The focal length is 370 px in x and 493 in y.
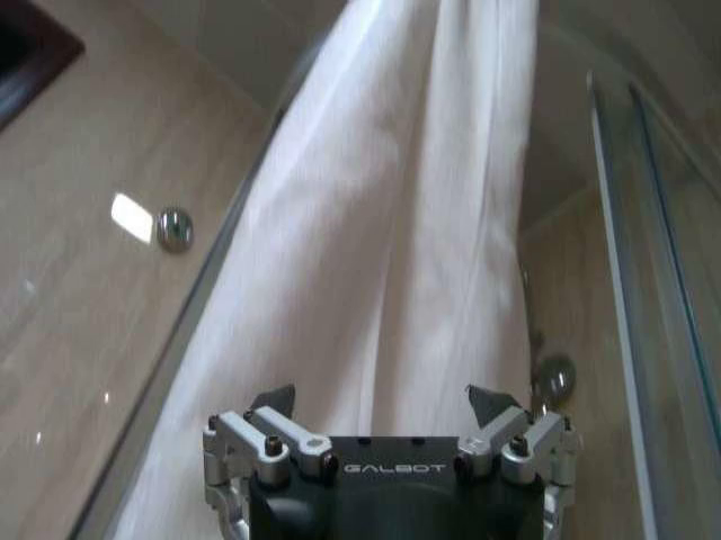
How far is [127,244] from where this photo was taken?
906 millimetres

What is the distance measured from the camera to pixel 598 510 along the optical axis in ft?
2.48

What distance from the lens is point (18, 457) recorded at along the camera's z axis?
27.76 inches

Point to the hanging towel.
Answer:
[393, 226]

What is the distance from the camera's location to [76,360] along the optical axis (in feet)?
2.59

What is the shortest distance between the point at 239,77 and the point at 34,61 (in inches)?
19.83

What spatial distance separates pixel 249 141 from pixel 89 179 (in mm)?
435

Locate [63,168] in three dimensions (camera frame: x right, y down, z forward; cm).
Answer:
(-72.0, -20.5, 88.9)

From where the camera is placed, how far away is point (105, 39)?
1053 mm

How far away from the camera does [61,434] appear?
743 mm

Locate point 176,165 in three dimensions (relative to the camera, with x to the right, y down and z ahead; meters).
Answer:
(-0.519, -0.241, 1.025)

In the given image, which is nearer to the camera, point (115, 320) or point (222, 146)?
point (115, 320)

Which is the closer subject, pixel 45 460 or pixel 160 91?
pixel 45 460

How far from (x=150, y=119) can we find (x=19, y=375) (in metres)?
0.57

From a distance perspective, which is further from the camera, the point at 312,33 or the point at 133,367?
the point at 312,33

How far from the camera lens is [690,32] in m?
0.83

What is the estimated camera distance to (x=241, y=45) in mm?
1113

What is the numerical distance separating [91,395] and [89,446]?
0.08 m
